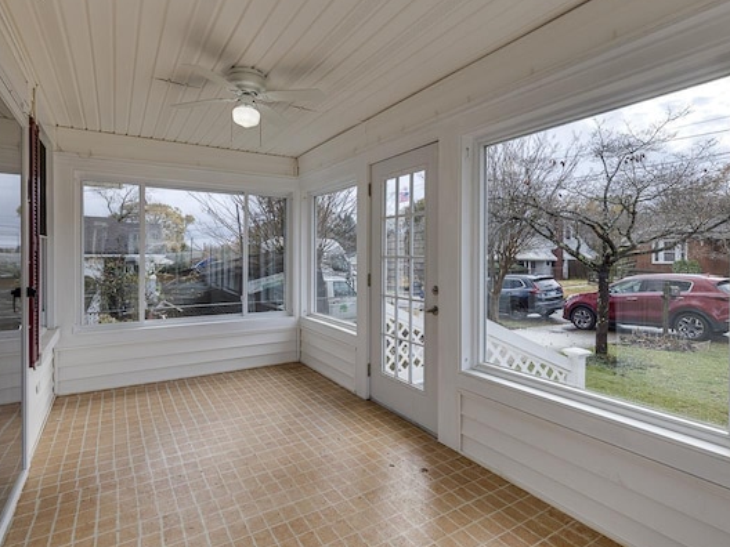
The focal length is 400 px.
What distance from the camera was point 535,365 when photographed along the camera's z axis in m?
2.38

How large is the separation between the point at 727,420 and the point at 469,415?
4.36ft

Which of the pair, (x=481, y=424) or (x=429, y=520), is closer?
(x=429, y=520)

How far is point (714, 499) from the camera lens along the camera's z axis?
155cm

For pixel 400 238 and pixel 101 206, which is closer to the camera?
pixel 400 238

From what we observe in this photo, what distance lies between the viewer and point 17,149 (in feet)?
7.40

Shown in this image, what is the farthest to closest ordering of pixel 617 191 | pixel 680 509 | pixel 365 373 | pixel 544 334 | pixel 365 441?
1. pixel 365 373
2. pixel 365 441
3. pixel 544 334
4. pixel 617 191
5. pixel 680 509

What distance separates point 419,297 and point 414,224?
0.59 meters

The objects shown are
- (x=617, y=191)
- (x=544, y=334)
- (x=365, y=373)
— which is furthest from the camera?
(x=365, y=373)

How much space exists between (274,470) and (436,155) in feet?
7.88

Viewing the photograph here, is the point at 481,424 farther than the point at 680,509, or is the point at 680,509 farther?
the point at 481,424

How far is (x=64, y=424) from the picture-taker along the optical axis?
315 cm

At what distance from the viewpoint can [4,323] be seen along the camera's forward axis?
6.52ft

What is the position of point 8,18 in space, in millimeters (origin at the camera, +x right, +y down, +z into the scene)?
(-1822, -1306, 2059)

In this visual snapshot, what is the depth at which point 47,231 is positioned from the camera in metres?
3.47

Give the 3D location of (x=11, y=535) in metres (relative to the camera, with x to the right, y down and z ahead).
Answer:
(-1.70, 1.26, 1.92)

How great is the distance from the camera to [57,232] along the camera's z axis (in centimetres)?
379

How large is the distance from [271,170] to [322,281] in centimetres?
148

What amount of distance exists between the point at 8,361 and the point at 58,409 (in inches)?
71.1

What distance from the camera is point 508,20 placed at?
2.07 metres

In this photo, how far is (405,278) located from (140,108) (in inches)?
103

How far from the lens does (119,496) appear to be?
2.24 metres

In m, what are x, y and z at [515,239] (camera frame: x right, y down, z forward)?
(0.95, -0.21, 2.52)
